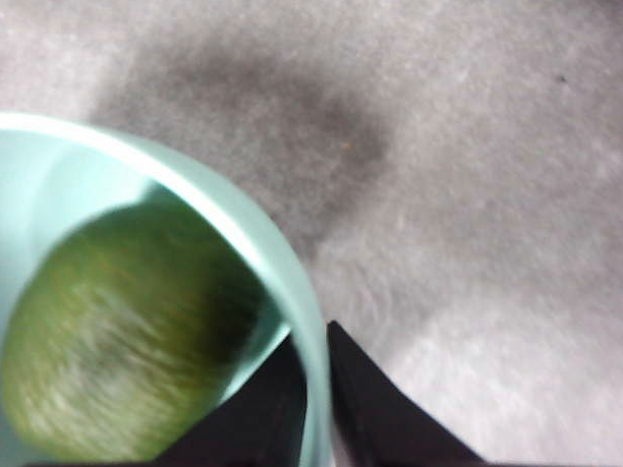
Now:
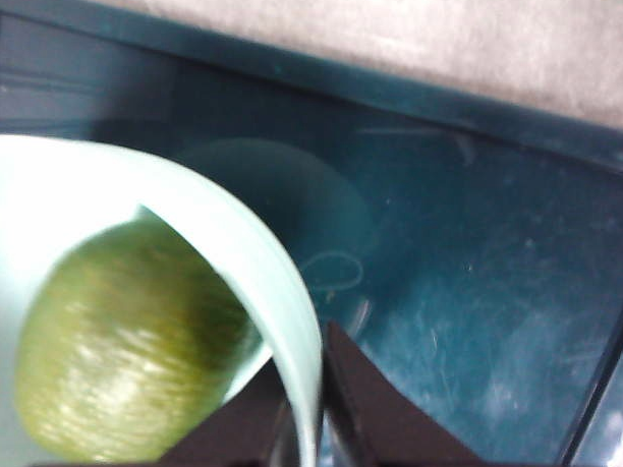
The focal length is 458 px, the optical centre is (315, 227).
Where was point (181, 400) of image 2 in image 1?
moved
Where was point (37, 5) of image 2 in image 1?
out of view
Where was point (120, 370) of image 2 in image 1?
moved
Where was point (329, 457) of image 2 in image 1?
out of view
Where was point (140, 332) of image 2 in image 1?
moved
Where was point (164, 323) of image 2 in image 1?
moved
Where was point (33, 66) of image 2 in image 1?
out of view
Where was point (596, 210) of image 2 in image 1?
out of view
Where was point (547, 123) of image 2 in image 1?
out of view
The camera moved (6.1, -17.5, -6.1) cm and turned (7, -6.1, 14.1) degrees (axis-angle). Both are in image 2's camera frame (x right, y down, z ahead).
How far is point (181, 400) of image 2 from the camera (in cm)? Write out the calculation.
Match in image 1: it moved, so can't triangulate
Depth by eye ≈ 11.5 cm
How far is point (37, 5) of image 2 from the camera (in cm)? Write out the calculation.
Match in image 1: out of view, so can't triangulate
Depth by eye ≈ 15.1 cm
